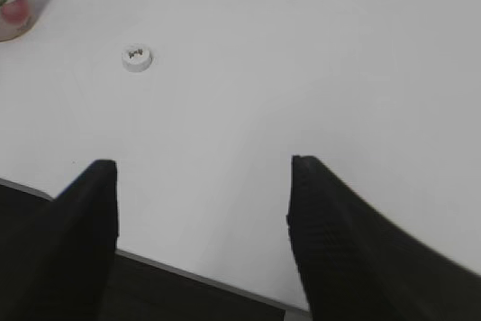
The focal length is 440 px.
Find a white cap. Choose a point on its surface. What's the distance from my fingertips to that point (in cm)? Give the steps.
Where the fingertips would meet: at (205, 191), depth ~ 12.1 cm
White cap: at (137, 57), depth ~ 43.8 cm
Forward = object depth - fingertip depth = 43.8 - 12.1 = 31.7 cm
Right of the fingertips ~ -7.1 cm
Down from the fingertips ~ -6.7 cm
Straight-line distance = sqrt(forward**2 + right**2 + down**2) = sqrt(31.7**2 + (-7.1)**2 + (-6.7)**2) = 33.2 cm
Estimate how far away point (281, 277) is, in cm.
32.7
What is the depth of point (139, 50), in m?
0.445
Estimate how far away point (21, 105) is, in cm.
41.0
